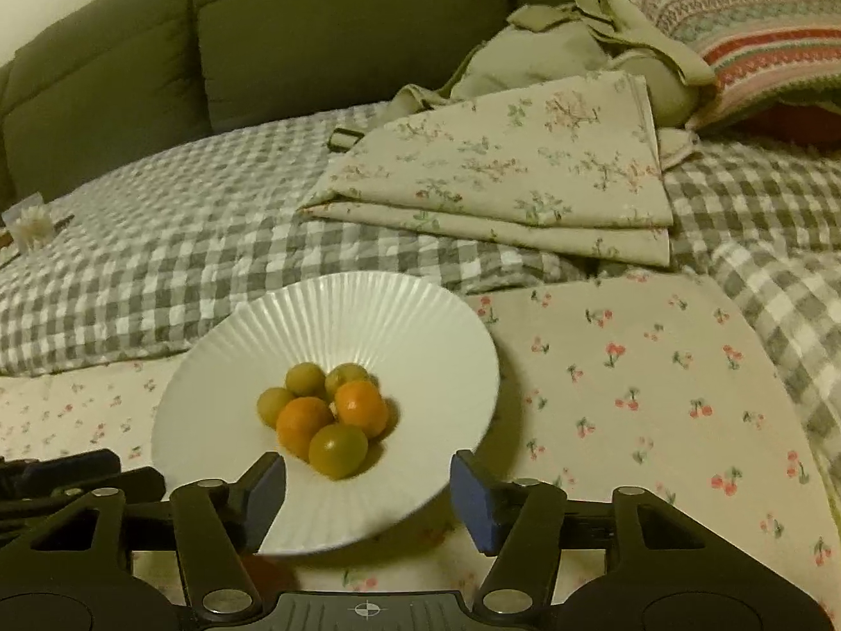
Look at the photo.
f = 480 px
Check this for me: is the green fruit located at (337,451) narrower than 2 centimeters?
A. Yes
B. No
B
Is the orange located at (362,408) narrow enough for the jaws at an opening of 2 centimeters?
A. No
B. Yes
A
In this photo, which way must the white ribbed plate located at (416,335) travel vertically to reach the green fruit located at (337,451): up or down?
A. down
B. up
A
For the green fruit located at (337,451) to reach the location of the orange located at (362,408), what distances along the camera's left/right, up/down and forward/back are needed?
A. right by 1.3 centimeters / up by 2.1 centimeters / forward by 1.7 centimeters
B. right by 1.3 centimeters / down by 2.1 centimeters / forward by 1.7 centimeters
A
